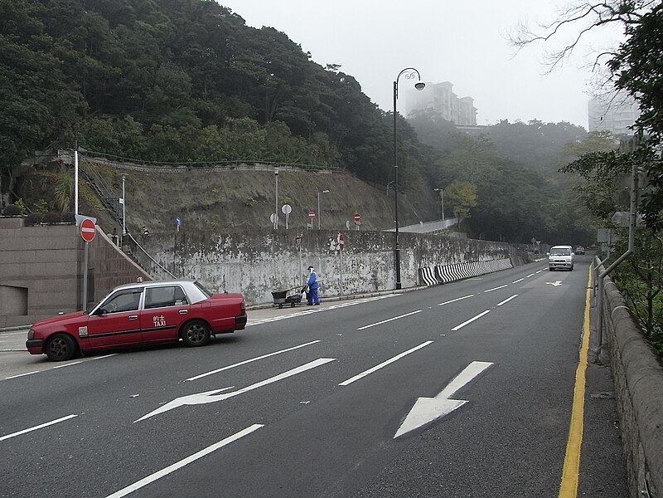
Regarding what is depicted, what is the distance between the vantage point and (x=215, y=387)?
27.6 ft

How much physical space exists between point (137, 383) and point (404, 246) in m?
24.1

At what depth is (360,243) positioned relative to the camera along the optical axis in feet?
94.2

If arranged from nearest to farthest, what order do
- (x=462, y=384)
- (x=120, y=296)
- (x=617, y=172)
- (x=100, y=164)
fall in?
(x=462, y=384)
(x=617, y=172)
(x=120, y=296)
(x=100, y=164)

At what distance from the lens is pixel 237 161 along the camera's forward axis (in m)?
64.6

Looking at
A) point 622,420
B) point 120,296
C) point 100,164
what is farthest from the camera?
point 100,164

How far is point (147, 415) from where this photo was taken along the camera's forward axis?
23.0 feet

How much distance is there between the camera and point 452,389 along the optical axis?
7797mm

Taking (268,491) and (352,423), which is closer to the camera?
(268,491)

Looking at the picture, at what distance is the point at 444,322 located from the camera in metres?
15.4

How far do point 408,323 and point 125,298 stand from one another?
754 cm

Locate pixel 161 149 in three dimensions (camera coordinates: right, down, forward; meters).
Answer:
(-19.12, -11.12, 61.56)

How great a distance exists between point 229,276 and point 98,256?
530 centimetres

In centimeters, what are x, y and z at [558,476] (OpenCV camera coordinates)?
(197, 197, 477)

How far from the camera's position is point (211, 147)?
214ft

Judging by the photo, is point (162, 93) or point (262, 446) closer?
point (262, 446)

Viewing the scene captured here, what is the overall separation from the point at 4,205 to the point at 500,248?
46884mm

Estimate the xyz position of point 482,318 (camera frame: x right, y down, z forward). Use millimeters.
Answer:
(4434, 2029, 16078)

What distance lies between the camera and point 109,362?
11.3m

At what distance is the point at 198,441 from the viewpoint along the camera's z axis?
5.91 metres

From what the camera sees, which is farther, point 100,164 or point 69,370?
point 100,164

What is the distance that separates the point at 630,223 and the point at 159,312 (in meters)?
9.55

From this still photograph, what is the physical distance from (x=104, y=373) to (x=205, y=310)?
9.73 ft
